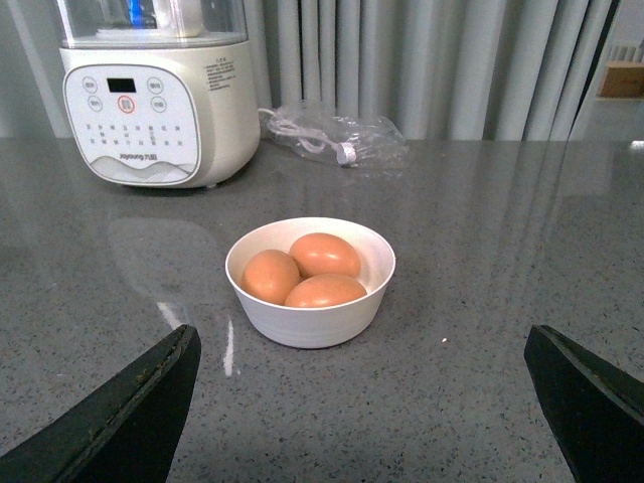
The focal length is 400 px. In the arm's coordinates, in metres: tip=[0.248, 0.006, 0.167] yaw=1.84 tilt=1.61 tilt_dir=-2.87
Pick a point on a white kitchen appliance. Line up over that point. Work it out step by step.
White kitchen appliance: at (159, 91)
Spot straight below the gripper: below the image
Error right in the image ≈ -0.175 m
Error up in the image ≈ 0.349 m
Image right, in the arm's axes = (cos(yaw), sin(yaw)) = (cos(1.84), sin(1.84)) = (-0.266, 0.964)
Image up, in the arm's axes = (-sin(yaw), cos(yaw)) = (-0.964, -0.266)
Move = error right × image right + error up × image up = -0.175 × (-0.266, 0.964) + 0.349 × (-0.964, -0.266) = (-0.290, -0.262) m
Target = tip + move = (0.248, 0.006) + (-0.290, -0.262) = (-0.042, -0.256) m
Distance to move = √((-0.290)² + (-0.262)²) = 0.391 m
Lined up before the move (within 0.02 m)? 0.391 ≥ 0.02, so no
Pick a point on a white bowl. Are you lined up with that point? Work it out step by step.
White bowl: at (327, 326)
Spot straight below the gripper: below the image
Error right in the image ≈ -0.008 m
Error up in the image ≈ 0.113 m
Image right, in the arm's axes = (cos(yaw), sin(yaw)) = (cos(1.84), sin(1.84)) = (-0.266, 0.964)
Image up, in the arm's axes = (-sin(yaw), cos(yaw)) = (-0.964, -0.266)
Move = error right × image right + error up × image up = -0.008 × (-0.266, 0.964) + 0.113 × (-0.964, -0.266) = (-0.107, -0.038) m
Target = tip + move = (0.248, 0.006) + (-0.107, -0.038) = (0.141, -0.032) m
Distance to move = √((-0.107)² + (-0.038)²) = 0.114 m
Lined up (within 0.02 m)? 0.114 ≥ 0.02, so no
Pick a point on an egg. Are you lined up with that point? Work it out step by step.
Egg: at (329, 289)
Spot straight below the gripper: below the image
Error right in the image ≈ -0.006 m
Error up in the image ≈ 0.131 m
Image right, in the arm's axes = (cos(yaw), sin(yaw)) = (cos(1.84), sin(1.84)) = (-0.266, 0.964)
Image up, in the arm's axes = (-sin(yaw), cos(yaw)) = (-0.964, -0.266)
Move = error right × image right + error up × image up = -0.006 × (-0.266, 0.964) + 0.131 × (-0.964, -0.266) = (-0.125, -0.041) m
Target = tip + move = (0.248, 0.006) + (-0.125, -0.041) = (0.123, -0.035) m
Distance to move = √((-0.125)² + (-0.041)²) = 0.132 m
Lined up (within 0.02 m)? 0.132 ≥ 0.02, so no
